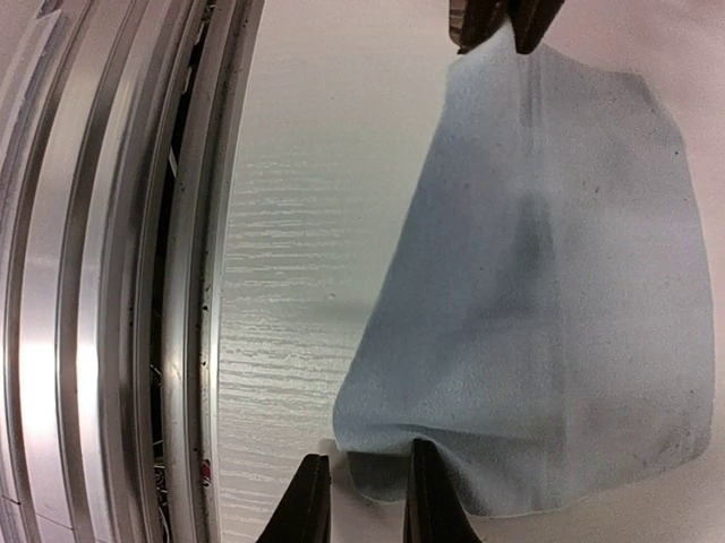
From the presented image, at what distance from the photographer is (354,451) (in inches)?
3.86

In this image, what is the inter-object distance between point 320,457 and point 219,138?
111 mm

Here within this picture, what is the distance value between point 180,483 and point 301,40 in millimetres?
158

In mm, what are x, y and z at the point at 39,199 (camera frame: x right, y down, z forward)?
(-109, -25, 103)

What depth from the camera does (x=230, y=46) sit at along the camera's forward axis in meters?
0.14

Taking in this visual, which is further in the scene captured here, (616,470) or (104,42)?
(104,42)

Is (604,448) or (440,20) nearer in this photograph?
(604,448)

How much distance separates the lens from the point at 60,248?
100 millimetres

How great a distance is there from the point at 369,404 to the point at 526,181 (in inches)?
3.08

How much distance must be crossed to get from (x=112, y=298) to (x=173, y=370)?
32 mm

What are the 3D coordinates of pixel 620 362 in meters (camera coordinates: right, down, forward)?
(0.080, 0.027, 0.096)

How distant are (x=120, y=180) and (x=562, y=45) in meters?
0.16

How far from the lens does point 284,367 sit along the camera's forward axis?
10.3 cm

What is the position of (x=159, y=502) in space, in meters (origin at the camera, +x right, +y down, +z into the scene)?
(-0.068, 0.080, 0.107)

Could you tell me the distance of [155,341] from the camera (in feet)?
0.39

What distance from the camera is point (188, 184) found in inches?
5.05

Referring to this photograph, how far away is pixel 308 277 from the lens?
10.6cm

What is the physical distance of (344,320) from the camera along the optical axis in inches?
4.08

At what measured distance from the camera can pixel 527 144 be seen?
108 millimetres

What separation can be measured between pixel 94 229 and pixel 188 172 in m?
0.04
